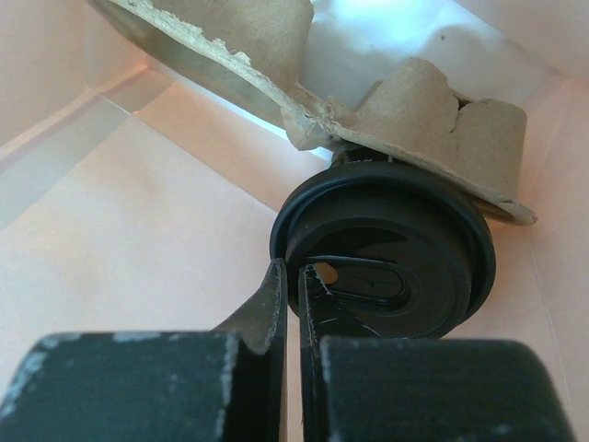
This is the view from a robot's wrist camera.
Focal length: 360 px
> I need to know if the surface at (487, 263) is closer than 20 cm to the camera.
yes
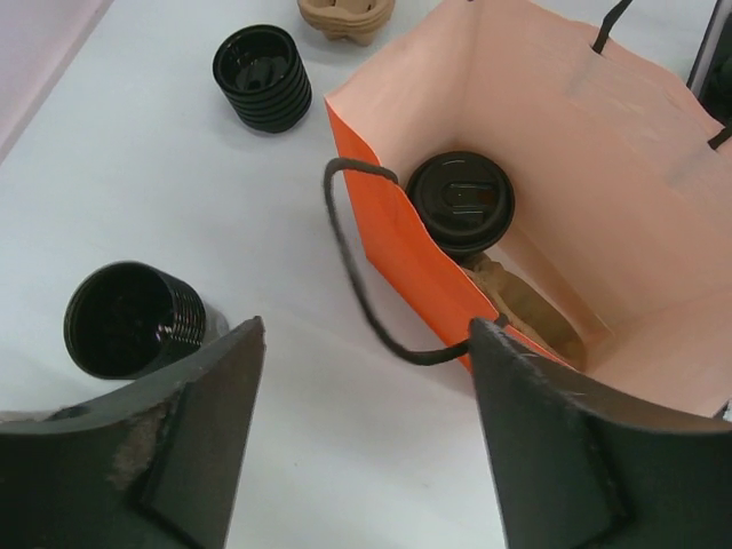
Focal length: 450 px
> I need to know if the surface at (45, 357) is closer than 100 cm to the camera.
yes
